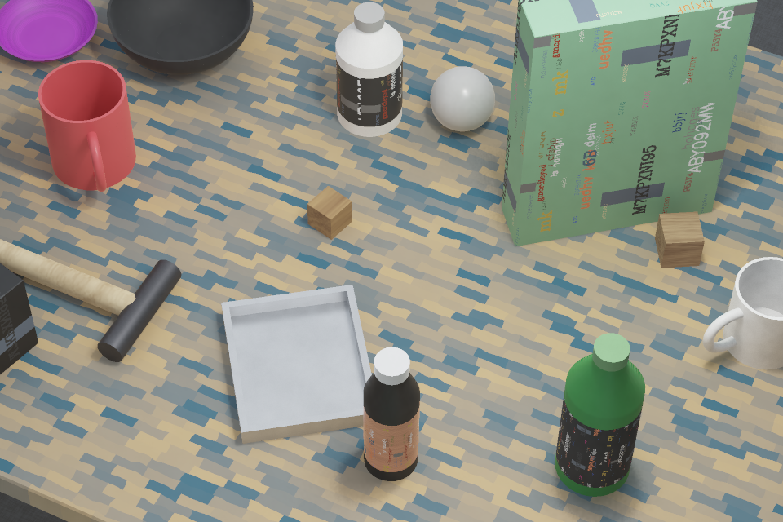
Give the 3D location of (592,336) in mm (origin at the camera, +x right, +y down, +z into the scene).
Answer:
(190, 71, 1762)

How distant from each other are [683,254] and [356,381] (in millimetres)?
345

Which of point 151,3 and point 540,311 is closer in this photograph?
point 540,311

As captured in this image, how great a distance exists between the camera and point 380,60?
6.045 feet

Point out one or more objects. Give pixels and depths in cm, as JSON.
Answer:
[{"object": "hammer", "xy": [99, 294], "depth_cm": 176.0}]

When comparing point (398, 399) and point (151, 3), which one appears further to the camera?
point (151, 3)

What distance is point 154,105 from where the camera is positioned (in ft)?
6.39

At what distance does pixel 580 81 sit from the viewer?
5.460 ft

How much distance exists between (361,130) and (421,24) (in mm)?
177

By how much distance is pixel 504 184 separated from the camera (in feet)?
6.00

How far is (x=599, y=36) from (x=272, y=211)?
16.04 inches

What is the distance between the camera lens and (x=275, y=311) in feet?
5.82

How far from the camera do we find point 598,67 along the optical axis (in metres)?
1.65

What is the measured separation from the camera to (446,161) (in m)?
1.90

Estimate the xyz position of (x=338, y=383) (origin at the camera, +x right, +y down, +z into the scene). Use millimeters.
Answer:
(-49, 114, 1722)

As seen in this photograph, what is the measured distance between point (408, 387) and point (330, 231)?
0.29 metres

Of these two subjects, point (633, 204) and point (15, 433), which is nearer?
point (15, 433)

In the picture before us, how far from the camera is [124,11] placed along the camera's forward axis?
1991 millimetres
